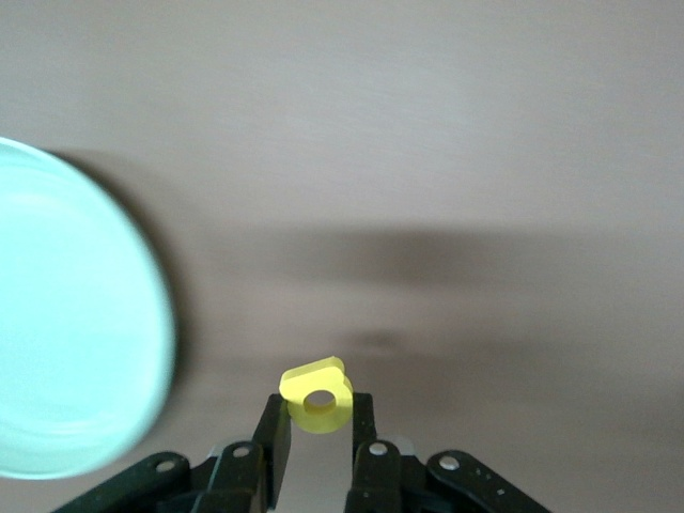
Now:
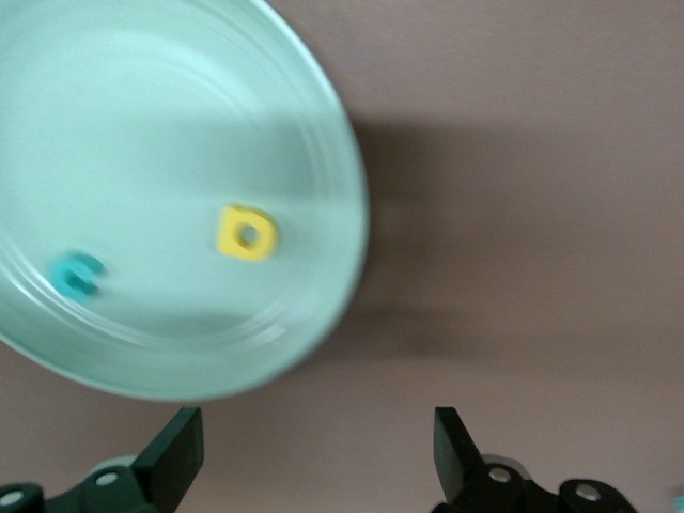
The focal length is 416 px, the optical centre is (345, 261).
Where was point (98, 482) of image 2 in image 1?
on the gripper
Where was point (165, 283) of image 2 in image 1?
[40, 379]
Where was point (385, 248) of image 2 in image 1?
[210, 351]
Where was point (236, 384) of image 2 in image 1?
[80, 469]
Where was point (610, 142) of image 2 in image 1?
[375, 264]
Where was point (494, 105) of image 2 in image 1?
[276, 238]
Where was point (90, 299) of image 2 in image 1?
out of view
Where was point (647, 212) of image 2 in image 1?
[423, 320]
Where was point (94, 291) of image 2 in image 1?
out of view
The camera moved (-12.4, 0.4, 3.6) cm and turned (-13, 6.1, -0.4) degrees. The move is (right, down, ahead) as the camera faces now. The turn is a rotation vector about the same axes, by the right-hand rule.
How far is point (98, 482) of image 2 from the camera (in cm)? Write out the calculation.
Match in image 1: it moves with the camera, so can't triangulate
Depth by eye ≈ 10.3 cm
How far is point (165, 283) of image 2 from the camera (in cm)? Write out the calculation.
Match in image 1: (40, 379)
Lens distortion: small
With the camera's turn undone = (40, 379) rotated by (13, -6.1, 0.4) degrees = (-21, 285)
Disparity in x = -21 - 165 = -186 px
Pixels from centre = -21 - 345 = -366 px
Depth = (focal length × move right - pixels from centre × move ahead) / disparity = (416 × (-12.4) - (-366) × 3.6) / (-186) = (-5158.4 - (-1317.6)) / (-186) = -3840.8 / (-186) = 20.6 cm
